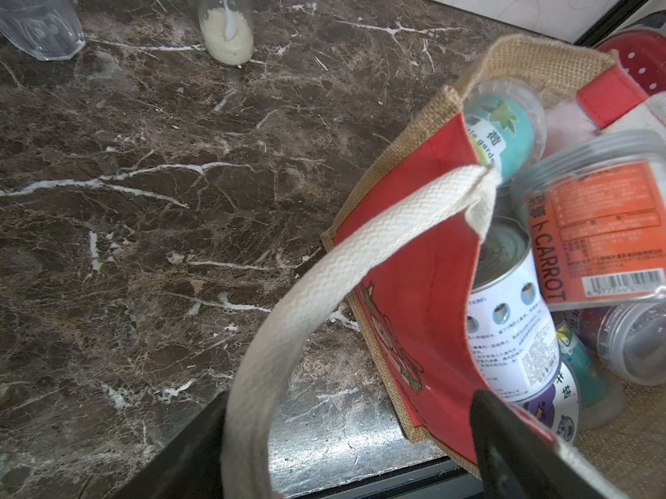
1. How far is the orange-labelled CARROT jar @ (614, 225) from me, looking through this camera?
0.14 meters
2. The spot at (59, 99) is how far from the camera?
0.33 meters
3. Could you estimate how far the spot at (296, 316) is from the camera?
0.08 meters
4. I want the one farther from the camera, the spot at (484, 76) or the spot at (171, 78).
the spot at (171, 78)
